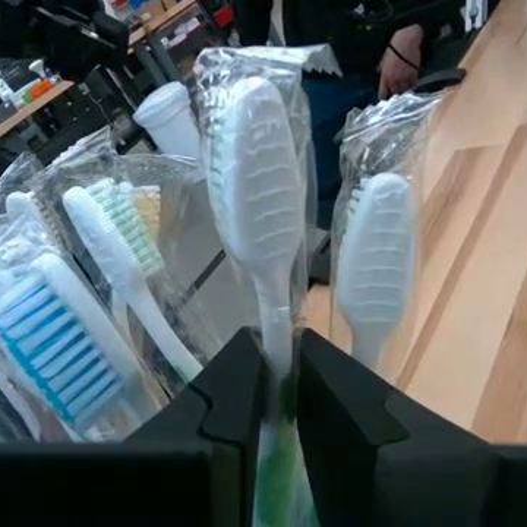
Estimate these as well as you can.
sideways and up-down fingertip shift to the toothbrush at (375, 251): 1.7 cm right; 2.7 cm up
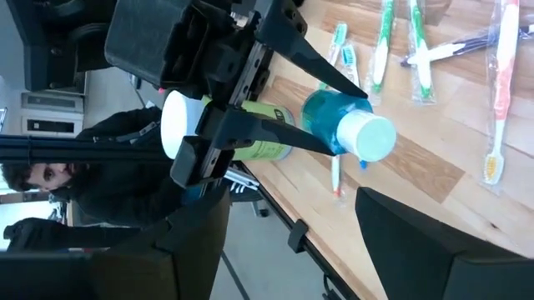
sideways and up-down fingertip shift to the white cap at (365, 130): 3.6 cm right; 2.0 cm up
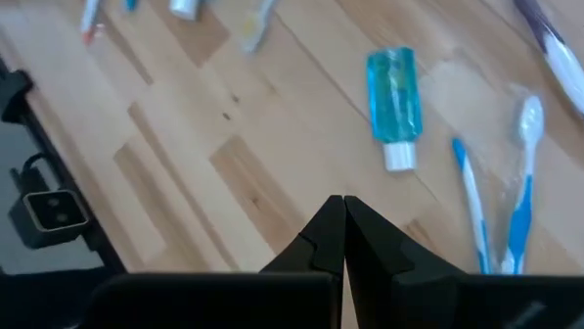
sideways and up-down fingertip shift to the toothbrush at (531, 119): 13.7 cm right; 0.2 cm up
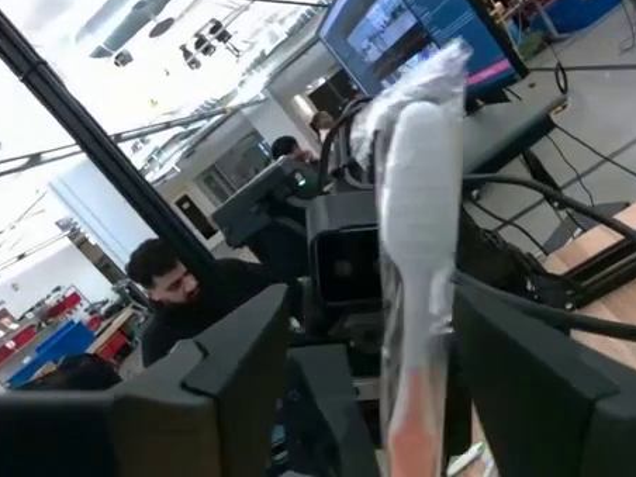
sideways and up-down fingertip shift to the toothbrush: 0.7 cm right; 3.7 cm up
